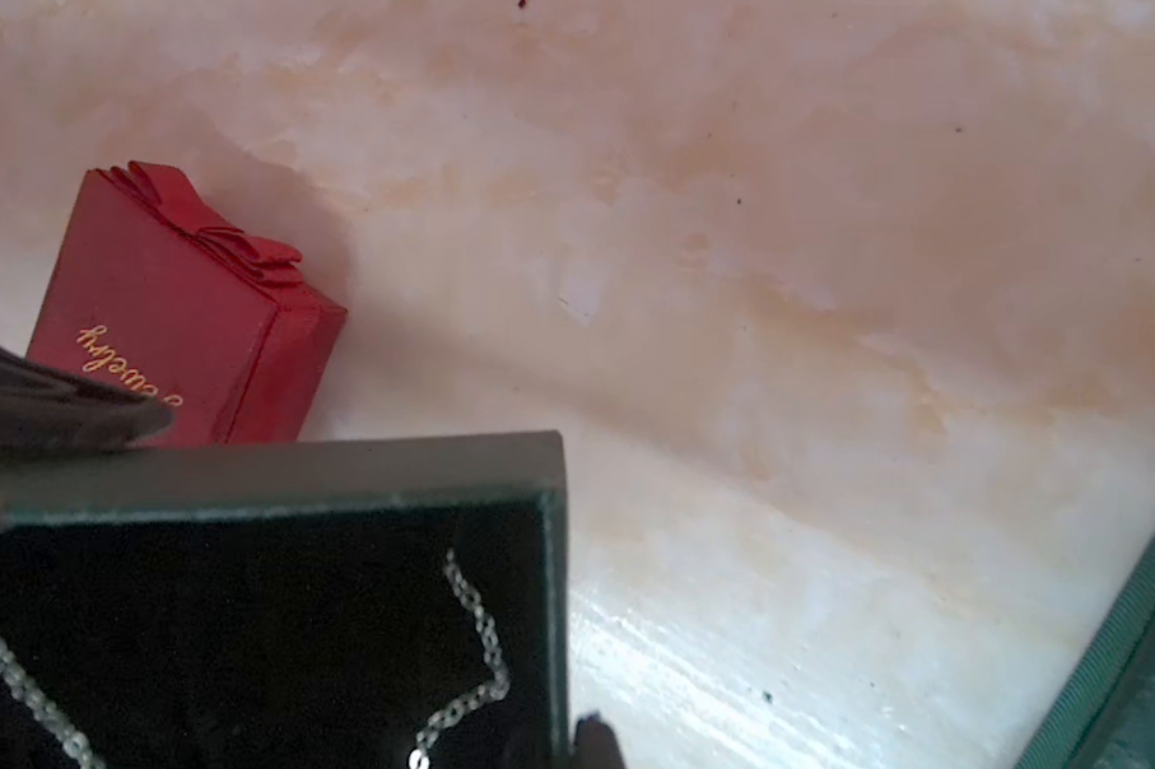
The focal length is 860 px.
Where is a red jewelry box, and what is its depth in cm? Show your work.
Position in the image: (186, 313)
Endpoints: (65, 239), (310, 404)
Size in the image = √((310 − 65)² + (404 − 239)²) = 295 px
Real size ≈ 8.6 cm
Depth = focal length × real size / size in the image = 860 × 8.6 / 295 = 25.1 cm
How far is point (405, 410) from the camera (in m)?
0.243
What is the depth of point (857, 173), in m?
0.193
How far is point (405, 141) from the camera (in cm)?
24.6
